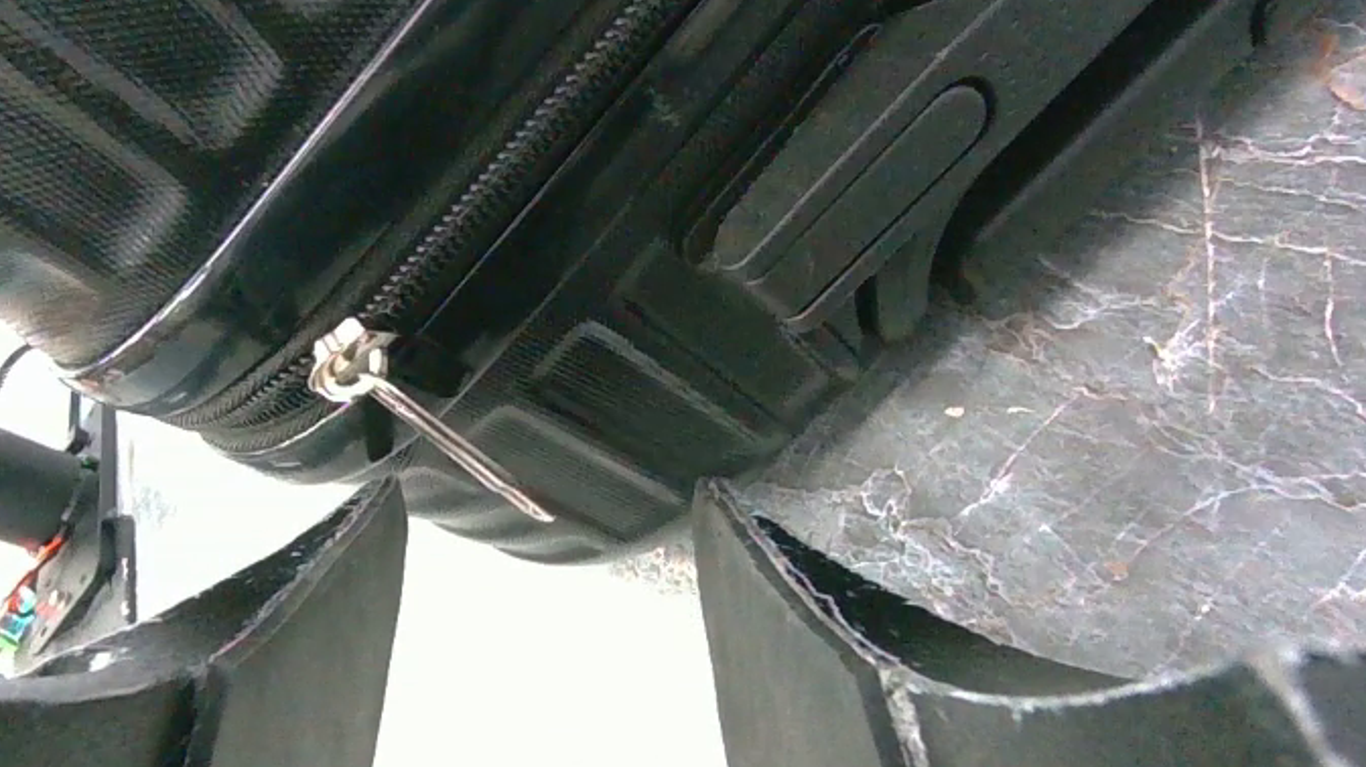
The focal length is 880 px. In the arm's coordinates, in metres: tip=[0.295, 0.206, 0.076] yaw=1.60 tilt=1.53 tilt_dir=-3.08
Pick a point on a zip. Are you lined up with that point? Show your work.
Zip: pixel (270, 406)
Spot straight below the gripper: (546, 493)
Offset right in the picture ≈ -0.022 m
Offset up in the picture ≈ 0.005 m
Picture right, in the arm's axes = (cos(yaw), sin(yaw)) = (cos(1.60), sin(1.60)) = (-0.029, 1.000)
Picture up, in the arm's axes = (-sin(yaw), cos(yaw)) = (-1.000, -0.029)
Move = offset right × picture right + offset up × picture up = -0.022 × (-0.029, 1.000) + 0.005 × (-1.000, -0.029) = (-0.004, -0.022) m
New position = tip + move = (0.295, 0.206) + (-0.004, -0.022) = (0.291, 0.184) m
Length of the move = √((-0.004)² + (-0.022)²) = 0.022 m
Lined up (within 0.02 m)? 0.022 ≥ 0.02, so no
